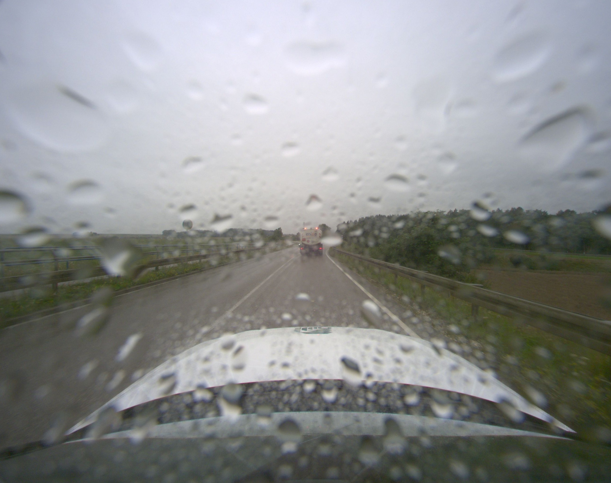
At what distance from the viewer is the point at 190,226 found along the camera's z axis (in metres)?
13.0

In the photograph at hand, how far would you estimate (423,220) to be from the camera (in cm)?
1476

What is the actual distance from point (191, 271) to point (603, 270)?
116880mm

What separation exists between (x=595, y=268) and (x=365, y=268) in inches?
4289

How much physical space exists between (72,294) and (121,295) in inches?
43.0

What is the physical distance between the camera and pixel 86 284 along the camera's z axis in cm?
688

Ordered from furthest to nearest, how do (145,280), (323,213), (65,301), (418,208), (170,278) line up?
(323,213) > (418,208) > (170,278) > (145,280) > (65,301)

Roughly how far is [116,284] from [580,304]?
187ft

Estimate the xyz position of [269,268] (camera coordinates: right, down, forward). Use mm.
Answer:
(-2298, 1611, 13161)

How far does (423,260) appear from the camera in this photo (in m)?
14.5

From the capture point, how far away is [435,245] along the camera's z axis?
541 inches

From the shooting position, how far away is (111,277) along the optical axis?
813cm

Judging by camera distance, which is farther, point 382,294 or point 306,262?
point 306,262

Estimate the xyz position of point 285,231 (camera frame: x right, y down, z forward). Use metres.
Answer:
(-2.53, -0.93, 23.98)

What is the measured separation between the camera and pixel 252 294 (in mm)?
6586

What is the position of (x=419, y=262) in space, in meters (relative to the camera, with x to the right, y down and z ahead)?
(7.02, 1.41, 14.61)

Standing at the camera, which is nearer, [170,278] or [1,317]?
[1,317]

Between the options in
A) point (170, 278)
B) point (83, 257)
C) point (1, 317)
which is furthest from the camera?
point (170, 278)

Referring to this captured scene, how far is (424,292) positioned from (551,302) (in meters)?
48.8

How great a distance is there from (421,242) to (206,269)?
507 inches

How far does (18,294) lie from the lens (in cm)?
556

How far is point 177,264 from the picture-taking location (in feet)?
40.2
